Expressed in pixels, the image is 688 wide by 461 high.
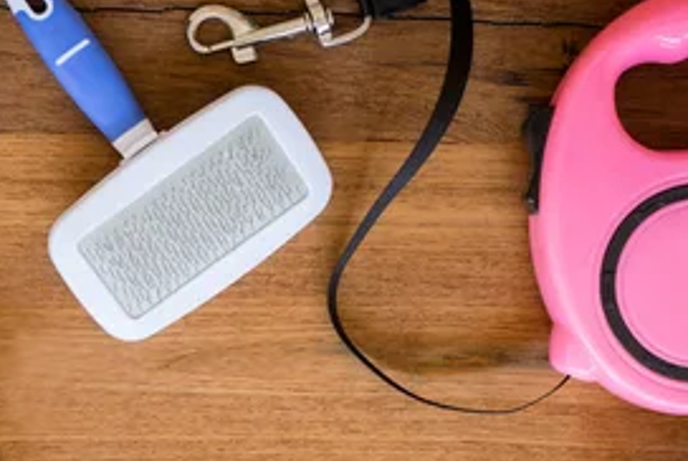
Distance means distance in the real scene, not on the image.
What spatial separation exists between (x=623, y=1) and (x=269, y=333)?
223mm

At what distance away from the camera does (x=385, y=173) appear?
25.6 inches

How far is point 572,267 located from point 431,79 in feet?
0.36

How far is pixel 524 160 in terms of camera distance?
0.66m

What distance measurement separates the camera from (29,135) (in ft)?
2.05

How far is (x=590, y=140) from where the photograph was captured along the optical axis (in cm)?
63

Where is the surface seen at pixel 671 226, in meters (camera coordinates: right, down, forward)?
(0.14, 0.00, 0.63)

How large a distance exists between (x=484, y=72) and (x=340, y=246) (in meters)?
0.10

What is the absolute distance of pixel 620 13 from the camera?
67 centimetres

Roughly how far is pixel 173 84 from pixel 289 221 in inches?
3.5

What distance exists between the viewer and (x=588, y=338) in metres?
0.62

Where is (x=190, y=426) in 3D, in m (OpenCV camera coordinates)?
(-0.07, 0.09, 0.63)

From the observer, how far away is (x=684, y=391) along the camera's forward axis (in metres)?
0.63

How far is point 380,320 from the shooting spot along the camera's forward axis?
2.13 feet

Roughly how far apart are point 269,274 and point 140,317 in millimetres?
72

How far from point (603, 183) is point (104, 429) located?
0.25 metres

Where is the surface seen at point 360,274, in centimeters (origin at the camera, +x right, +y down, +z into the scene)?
(1, 2, 65)

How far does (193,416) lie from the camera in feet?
2.07
